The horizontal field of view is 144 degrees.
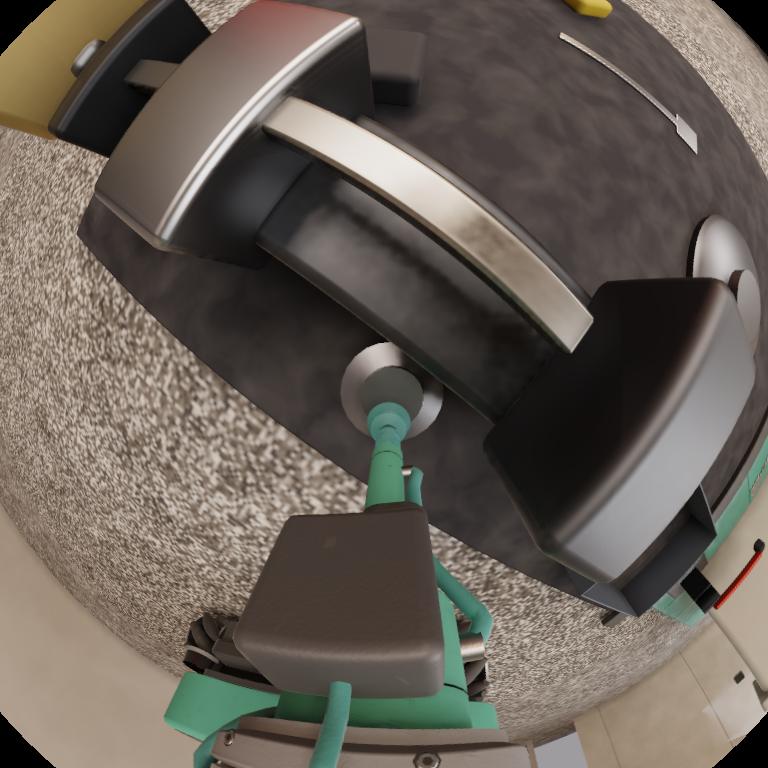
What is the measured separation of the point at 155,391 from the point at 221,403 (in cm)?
10.1

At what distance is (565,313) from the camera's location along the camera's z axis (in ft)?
0.38

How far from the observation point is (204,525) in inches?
13.32

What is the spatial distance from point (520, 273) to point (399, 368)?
14.2 centimetres

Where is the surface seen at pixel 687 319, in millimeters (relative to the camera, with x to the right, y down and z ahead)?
(135, -29, 85)

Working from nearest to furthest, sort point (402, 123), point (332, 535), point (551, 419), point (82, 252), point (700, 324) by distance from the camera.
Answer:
point (332, 535), point (700, 324), point (551, 419), point (402, 123), point (82, 252)

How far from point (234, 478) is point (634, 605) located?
26.73 inches

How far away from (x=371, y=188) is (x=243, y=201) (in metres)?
0.08

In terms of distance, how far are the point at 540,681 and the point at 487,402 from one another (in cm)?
94.8

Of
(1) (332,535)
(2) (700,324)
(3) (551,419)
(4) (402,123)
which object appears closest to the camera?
(1) (332,535)

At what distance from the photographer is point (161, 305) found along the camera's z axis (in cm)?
25.6

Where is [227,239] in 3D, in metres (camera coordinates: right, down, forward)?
(-0.092, -0.085, 0.148)

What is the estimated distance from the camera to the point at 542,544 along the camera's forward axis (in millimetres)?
103

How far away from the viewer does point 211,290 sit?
0.25m

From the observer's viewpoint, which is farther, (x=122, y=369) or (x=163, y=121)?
(x=122, y=369)

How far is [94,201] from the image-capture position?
220mm

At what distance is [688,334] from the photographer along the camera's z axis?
0.08m

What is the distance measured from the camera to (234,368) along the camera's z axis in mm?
270

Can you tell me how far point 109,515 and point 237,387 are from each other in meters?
0.44

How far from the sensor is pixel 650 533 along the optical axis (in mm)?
96

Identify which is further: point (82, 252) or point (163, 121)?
point (82, 252)

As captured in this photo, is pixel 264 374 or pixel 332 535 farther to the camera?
pixel 264 374

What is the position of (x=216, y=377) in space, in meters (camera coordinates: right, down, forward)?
(-0.176, -0.007, 0.286)
